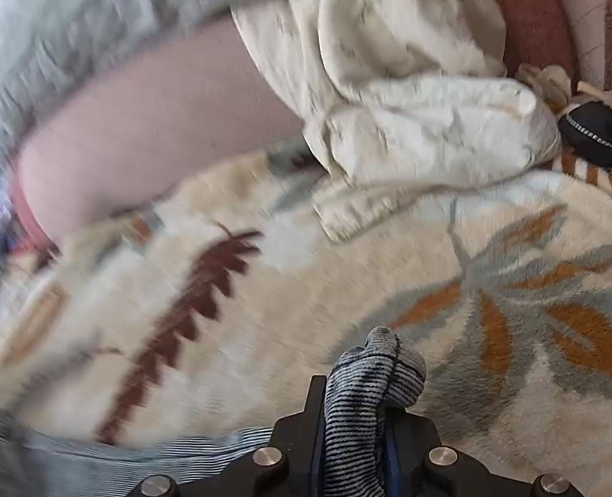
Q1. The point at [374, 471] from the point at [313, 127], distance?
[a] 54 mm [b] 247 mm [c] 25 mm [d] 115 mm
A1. b

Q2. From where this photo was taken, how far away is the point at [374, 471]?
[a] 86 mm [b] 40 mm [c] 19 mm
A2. a

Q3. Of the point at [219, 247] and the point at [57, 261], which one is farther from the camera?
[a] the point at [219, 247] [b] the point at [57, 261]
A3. b

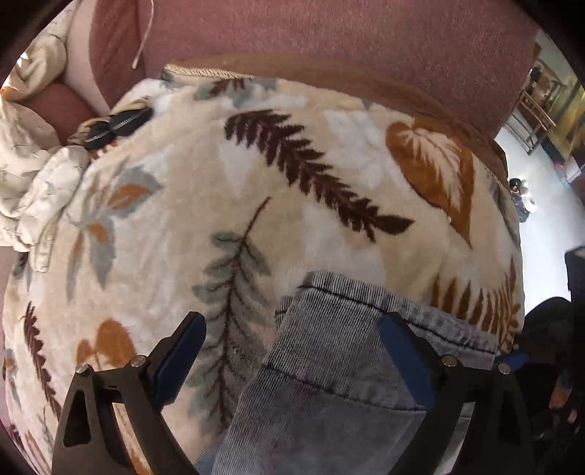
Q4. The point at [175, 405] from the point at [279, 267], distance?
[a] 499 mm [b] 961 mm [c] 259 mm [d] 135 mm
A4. d

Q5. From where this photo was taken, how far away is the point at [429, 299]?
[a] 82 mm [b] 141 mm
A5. b

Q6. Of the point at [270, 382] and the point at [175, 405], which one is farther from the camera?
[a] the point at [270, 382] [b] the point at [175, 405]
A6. b

